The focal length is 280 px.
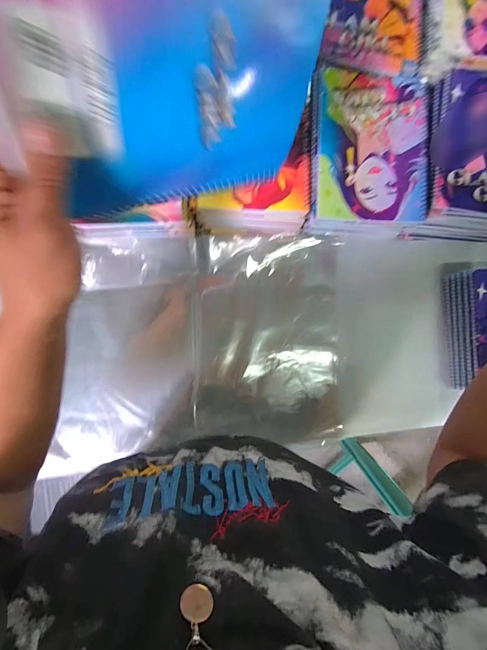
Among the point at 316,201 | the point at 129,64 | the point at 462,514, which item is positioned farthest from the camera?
the point at 316,201

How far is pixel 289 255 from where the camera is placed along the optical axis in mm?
467

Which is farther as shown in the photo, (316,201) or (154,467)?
(316,201)

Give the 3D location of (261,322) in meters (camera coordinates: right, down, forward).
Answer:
(0.030, -0.004, 0.475)

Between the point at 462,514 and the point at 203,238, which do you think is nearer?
the point at 462,514

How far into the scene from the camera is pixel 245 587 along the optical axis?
0.16 metres

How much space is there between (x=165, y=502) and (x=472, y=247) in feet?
1.94

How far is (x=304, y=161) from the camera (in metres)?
0.38

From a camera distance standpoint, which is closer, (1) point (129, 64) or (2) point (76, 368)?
(1) point (129, 64)

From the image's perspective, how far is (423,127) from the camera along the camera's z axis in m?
0.38

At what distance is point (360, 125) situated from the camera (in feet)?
1.24

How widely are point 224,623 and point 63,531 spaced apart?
0.417 ft

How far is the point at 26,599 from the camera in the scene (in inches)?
5.89

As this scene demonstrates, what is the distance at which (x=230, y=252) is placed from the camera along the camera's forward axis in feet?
1.52

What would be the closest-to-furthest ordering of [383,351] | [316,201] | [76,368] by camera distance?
[316,201], [76,368], [383,351]

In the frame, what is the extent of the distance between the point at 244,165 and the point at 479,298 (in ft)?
1.43

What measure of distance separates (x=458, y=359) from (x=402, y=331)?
94 millimetres

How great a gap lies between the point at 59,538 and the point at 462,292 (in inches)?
23.21

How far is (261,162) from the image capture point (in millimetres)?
241

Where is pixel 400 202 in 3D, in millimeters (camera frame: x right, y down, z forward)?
(211, -164, 378)

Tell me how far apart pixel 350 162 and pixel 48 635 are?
501 millimetres

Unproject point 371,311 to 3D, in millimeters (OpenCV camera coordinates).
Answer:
(226, -24, 499)

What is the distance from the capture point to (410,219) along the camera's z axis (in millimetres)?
384
